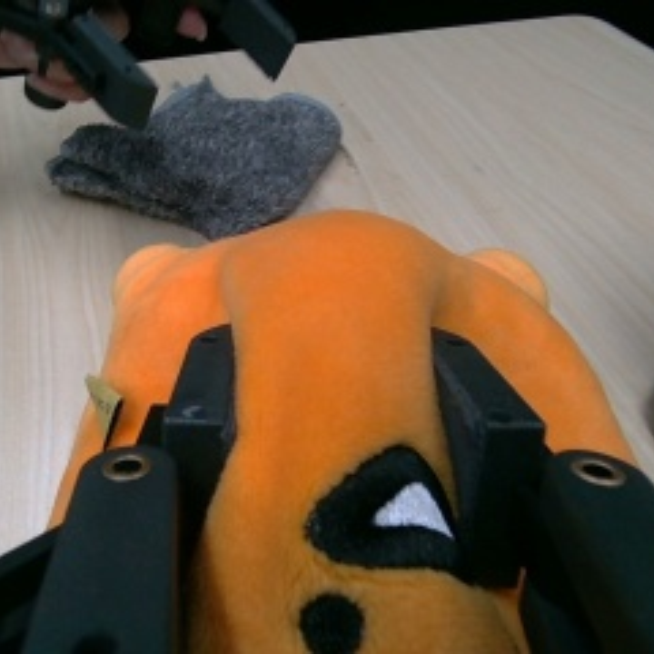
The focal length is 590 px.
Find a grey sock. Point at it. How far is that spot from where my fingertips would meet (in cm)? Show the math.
Where the fingertips would meet: pixel (313, 361), depth ≈ 11.2 cm
Grey sock: pixel (216, 170), depth ≈ 34.3 cm
Ahead = object depth - fingertip depth = 34.3 - 11.2 = 23.1 cm
Right of the fingertips ≈ -3.8 cm
Down from the fingertips ≈ -9.7 cm
Distance = √(ahead² + right² + down²) = √(23.1² + (-3.8)² + (-9.7)²) = 25.3 cm
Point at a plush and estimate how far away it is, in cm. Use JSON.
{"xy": [333, 287], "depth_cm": 8.8}
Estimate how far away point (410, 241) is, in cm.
10.1
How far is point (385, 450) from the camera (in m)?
0.071
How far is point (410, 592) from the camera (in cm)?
6.1
